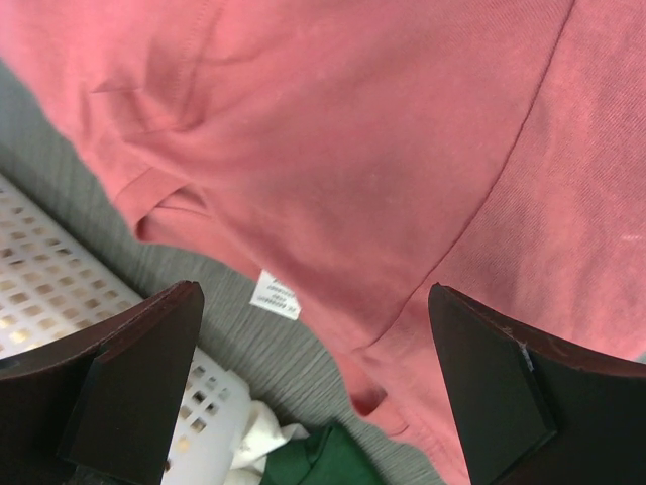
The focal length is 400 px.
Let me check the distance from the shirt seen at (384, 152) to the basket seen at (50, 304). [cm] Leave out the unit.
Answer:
19.5
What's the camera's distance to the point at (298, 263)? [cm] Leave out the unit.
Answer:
18.9
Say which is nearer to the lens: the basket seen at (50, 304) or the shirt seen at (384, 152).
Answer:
shirt
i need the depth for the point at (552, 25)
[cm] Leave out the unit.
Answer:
12.0
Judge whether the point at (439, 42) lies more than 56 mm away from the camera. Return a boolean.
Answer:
True
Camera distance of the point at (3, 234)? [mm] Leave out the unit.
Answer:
232
